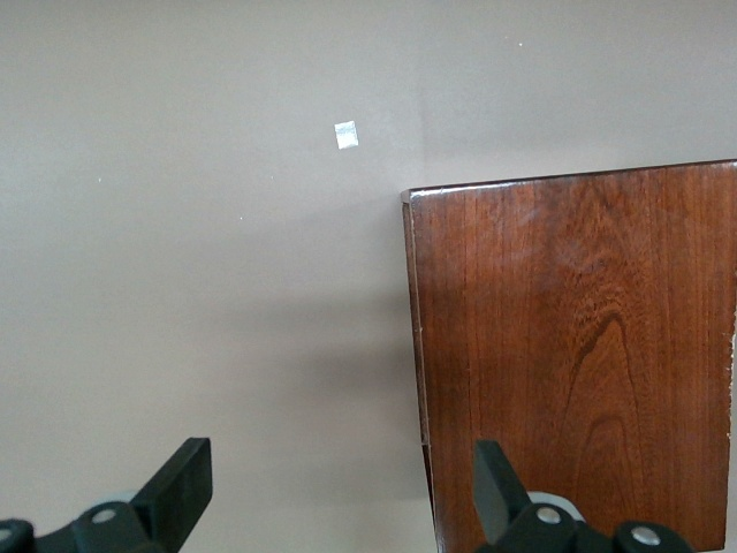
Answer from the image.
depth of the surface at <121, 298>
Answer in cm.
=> 58.4 centimeters
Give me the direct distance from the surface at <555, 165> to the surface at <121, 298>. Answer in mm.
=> 579 millimeters
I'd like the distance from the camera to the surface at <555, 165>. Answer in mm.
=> 542 millimeters
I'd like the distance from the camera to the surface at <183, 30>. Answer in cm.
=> 52.5 centimeters
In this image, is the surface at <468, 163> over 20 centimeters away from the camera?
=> Yes
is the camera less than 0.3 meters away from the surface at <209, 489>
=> Yes
